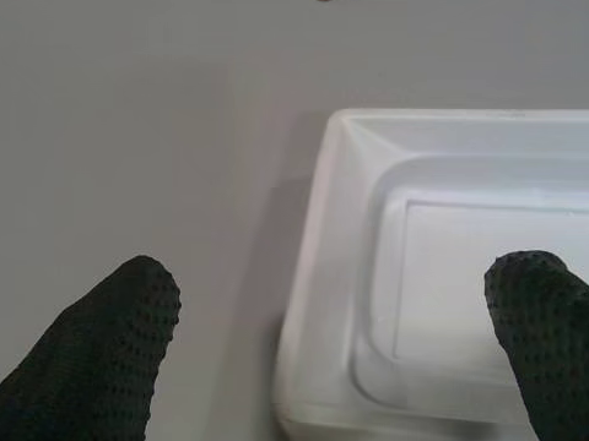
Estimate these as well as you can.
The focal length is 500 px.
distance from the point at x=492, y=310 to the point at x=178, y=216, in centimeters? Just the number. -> 12.8
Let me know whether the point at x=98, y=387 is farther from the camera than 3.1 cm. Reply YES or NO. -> YES.
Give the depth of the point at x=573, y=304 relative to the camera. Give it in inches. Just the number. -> 3.0
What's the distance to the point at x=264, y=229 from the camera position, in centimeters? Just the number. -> 18.1
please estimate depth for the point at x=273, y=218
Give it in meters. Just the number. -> 0.183
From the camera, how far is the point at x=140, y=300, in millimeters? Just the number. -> 79
